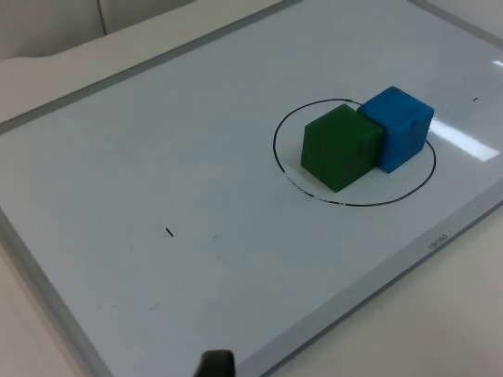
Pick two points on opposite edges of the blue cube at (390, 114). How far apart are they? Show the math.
Physical size: about 6.7 cm
Endpoints: (377, 94), (416, 153)
Size in pixels = sqrt((416 - 377)^2 + (153 - 94)^2) = 71 px
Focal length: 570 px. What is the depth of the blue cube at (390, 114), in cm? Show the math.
Distance from the camera = focal length * physical size / size in pixels = 570 * 6.7 / 71 = 53.8 cm
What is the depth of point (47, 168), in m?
0.563
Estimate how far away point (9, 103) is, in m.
0.636
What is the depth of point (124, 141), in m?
0.586
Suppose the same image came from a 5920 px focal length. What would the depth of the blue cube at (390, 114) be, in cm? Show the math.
Distance from the camera = focal length * physical size / size in pixels = 5920 * 6.7 / 71 = 558.6 cm
